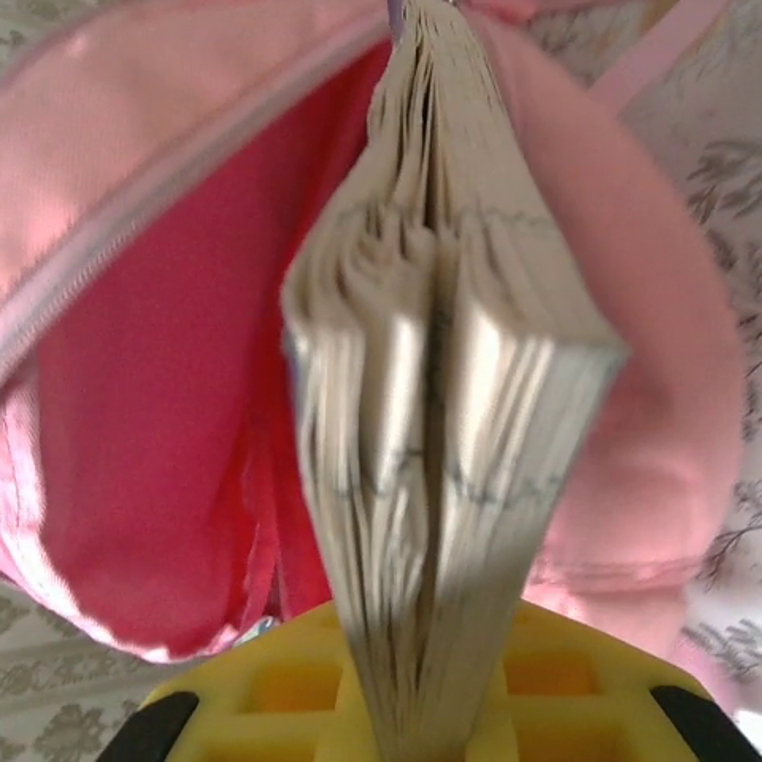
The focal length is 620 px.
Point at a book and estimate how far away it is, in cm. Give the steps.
Location: (453, 350)
Opposite edges: (286, 329), (579, 448)
Size in pixels = sqrt((579 - 286)^2 + (448 - 329)^2) = 316 px
Actual size: about 2.8 cm
Distance = focal length * actual size / size in pixels = 620 * 2.8 / 316 = 5.5 cm
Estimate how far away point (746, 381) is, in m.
0.247
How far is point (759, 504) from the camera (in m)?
0.240
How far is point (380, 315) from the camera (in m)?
0.054
